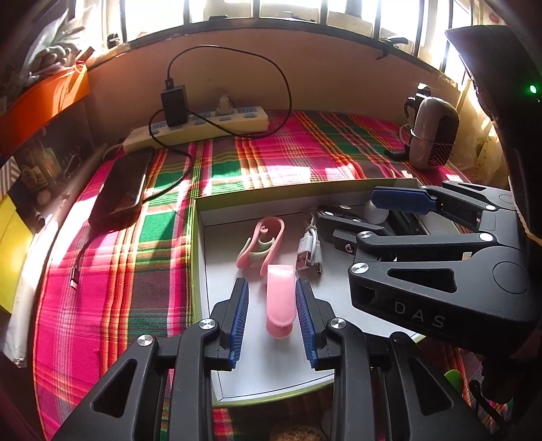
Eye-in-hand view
Depth order question: does the point at (366, 141) come after the point at (257, 269) going away from the camera? Yes or no?
Yes

Order the point at (143, 189) and the point at (103, 315) by distance to the camera: which is closest?
The point at (103, 315)

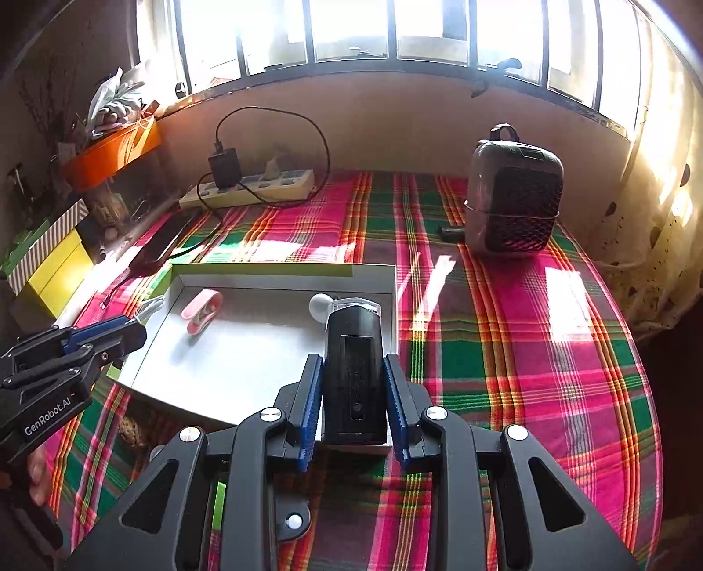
Depth order question: does the point at (141, 282) come after the point at (455, 444) going away from the camera? Yes or no?
Yes

Order the point at (370, 338) and the point at (538, 250) by distance to the camera: which is closest?
The point at (370, 338)

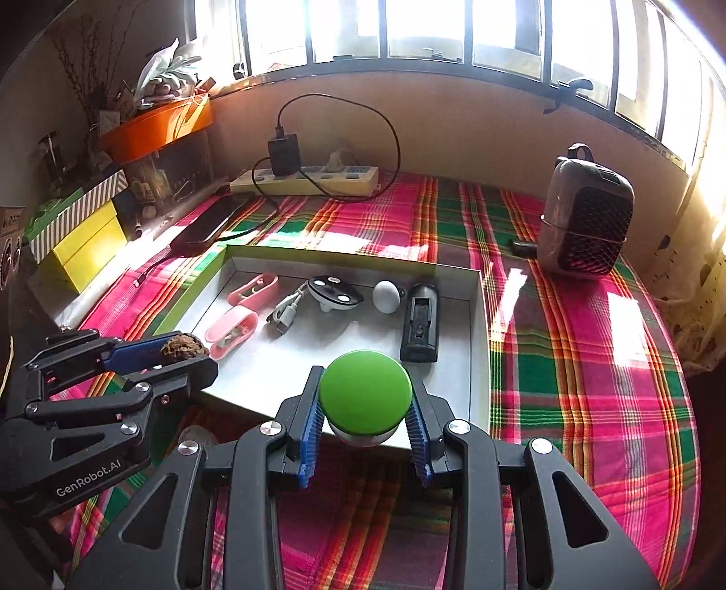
Depth order question: does the point at (445, 449) come after the point at (500, 286) going away from the camera? Yes or no?
No

Order the point at (537, 190) and the point at (420, 373) by distance to the camera: which is closest?
The point at (420, 373)

